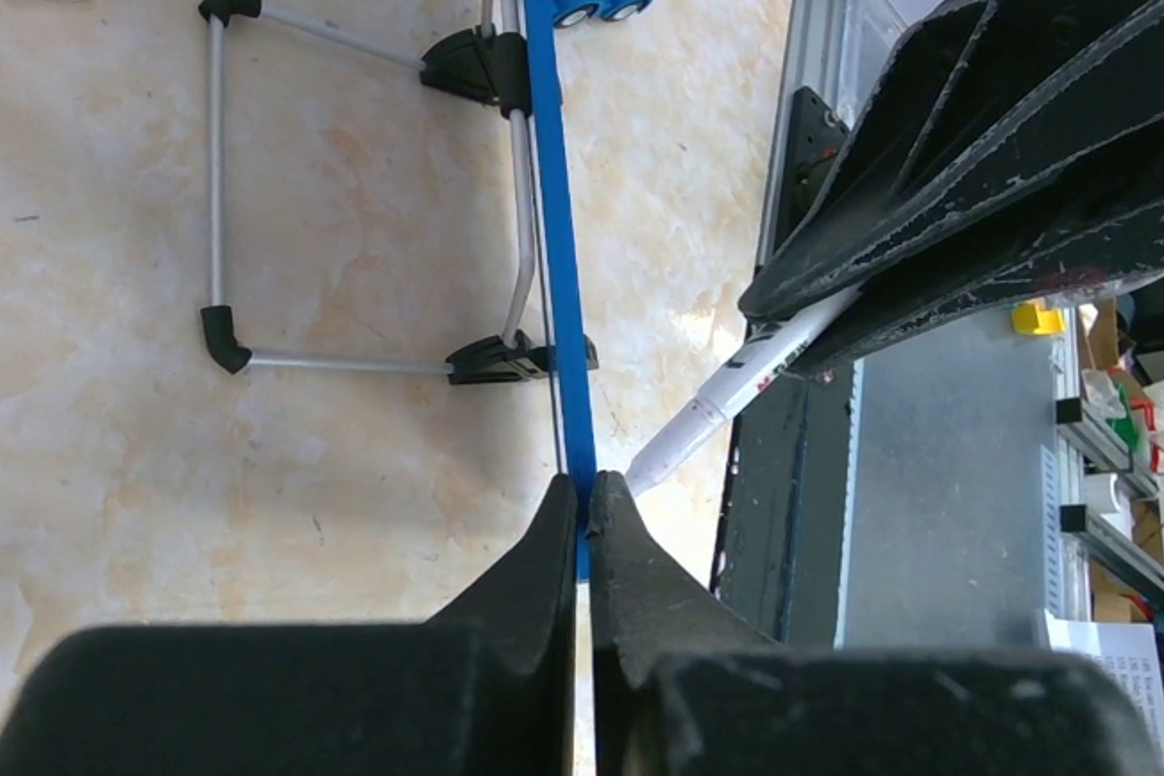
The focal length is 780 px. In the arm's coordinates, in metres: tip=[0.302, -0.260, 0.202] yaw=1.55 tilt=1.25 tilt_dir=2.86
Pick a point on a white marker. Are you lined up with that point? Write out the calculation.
White marker: at (773, 347)
Where the gripper would land if lowered vertically: (282, 553)
Error right in the image ~ 0.037 m
Error up in the image ~ 0.033 m
Image right, in the arm's axes = (cos(yaw), sin(yaw)) = (cos(1.55), sin(1.55)) = (0.021, 1.000)
Image up, in the arm's axes = (-sin(yaw), cos(yaw)) = (-1.000, 0.021)
Move = error right * image right + error up * image up = 0.037 * (0.021, 1.000) + 0.033 * (-1.000, 0.021) = (-0.032, 0.038) m
Target = tip + move = (0.302, -0.260) + (-0.032, 0.038) = (0.270, -0.222) m
Distance to move = sqrt((-0.032)**2 + 0.038**2) = 0.050 m
Lined up (within 0.02 m)? 0.050 >= 0.02, so no
